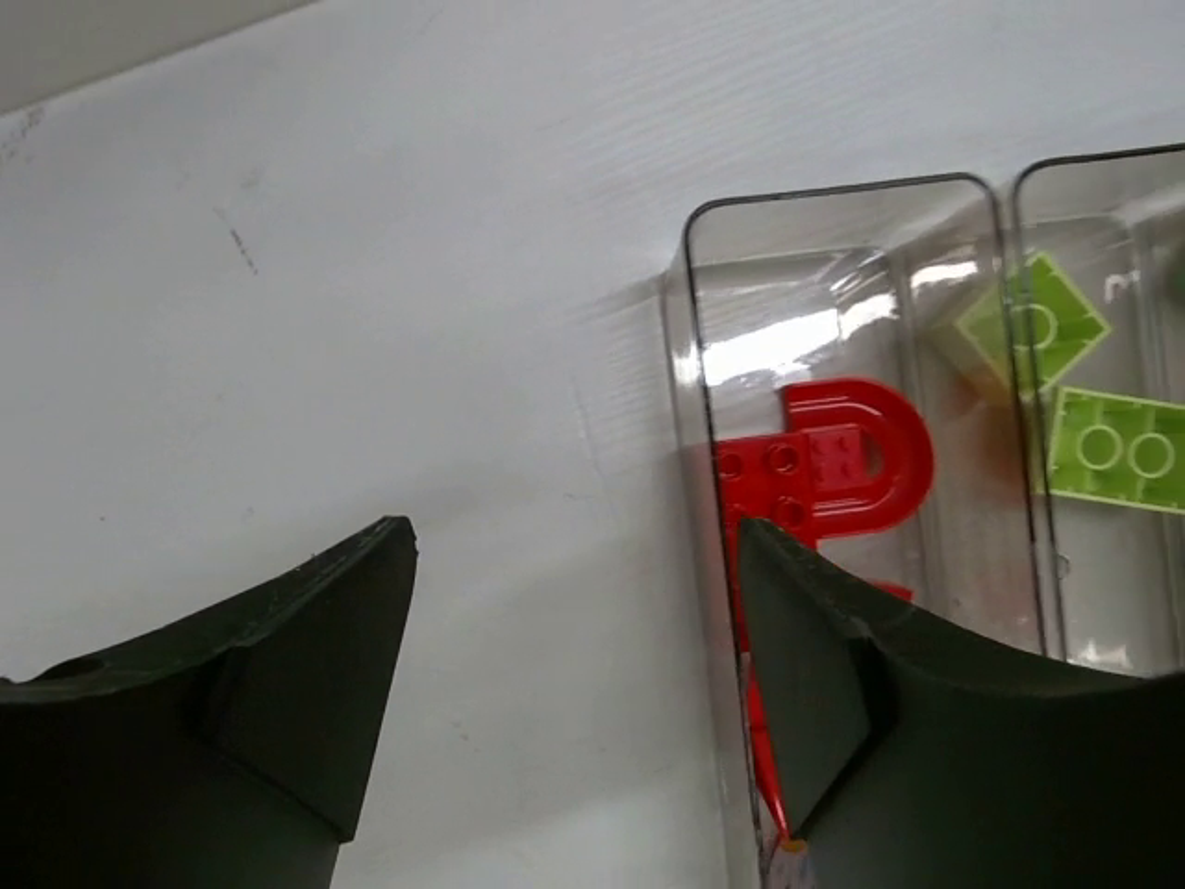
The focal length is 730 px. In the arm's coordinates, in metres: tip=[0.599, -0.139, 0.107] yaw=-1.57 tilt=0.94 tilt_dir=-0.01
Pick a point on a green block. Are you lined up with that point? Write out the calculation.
Green block: pixel (1117, 445)
Where the gripper would land, going straight down: (577, 518)
Gap right in the picture ≈ 0.165 m
Gap up in the picture ≈ 0.022 m
Picture right, in the arm's axes = (cos(yaw), sin(yaw)) = (cos(-1.57), sin(-1.57)) = (0.001, -1.000)
Picture up, in the arm's axes = (-sin(yaw), cos(yaw)) = (1.000, 0.001)
Move = gap right · picture right + gap up · picture up = 0.165 · (0.001, -1.000) + 0.022 · (1.000, 0.001) = (0.022, -0.165) m
Target = tip + move = (0.599, -0.139) + (0.022, -0.165) = (0.621, -0.304) m
Length of the move = √(0.022² + (-0.165)²) = 0.166 m
Lined up (within 0.02 m)? 0.166 ≥ 0.02, so no
